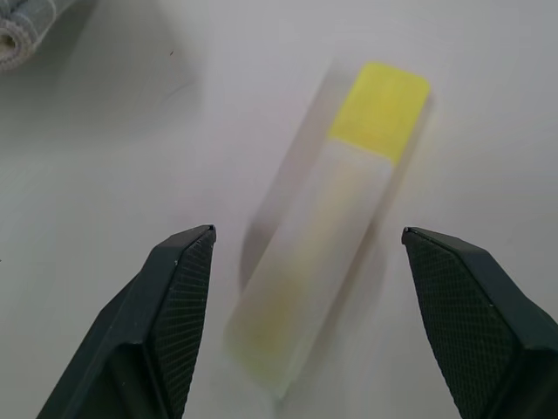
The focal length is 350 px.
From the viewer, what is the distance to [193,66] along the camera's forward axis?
0.14 metres

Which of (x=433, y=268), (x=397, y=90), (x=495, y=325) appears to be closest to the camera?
(x=495, y=325)

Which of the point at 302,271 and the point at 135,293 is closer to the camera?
the point at 135,293

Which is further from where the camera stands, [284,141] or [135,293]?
[284,141]

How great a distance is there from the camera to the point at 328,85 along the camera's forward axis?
13.6cm

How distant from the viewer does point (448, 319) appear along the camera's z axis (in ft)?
0.25

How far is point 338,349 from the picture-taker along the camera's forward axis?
107 mm

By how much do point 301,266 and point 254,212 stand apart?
1.25 inches

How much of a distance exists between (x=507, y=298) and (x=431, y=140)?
0.252 feet

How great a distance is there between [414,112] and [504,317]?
0.08 metres

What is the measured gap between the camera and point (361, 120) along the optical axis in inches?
4.54

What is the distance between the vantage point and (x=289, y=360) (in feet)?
0.31

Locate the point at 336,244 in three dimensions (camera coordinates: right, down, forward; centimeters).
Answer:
(1.9, 1.1, 10.4)

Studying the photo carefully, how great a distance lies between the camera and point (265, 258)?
107 millimetres

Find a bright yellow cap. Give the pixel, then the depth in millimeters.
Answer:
(380,110), 116 millimeters

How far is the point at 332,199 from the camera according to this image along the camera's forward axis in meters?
0.11

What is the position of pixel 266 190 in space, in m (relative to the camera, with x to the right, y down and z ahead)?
(-0.003, -0.007, 0.127)

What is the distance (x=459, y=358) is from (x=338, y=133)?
0.07 m
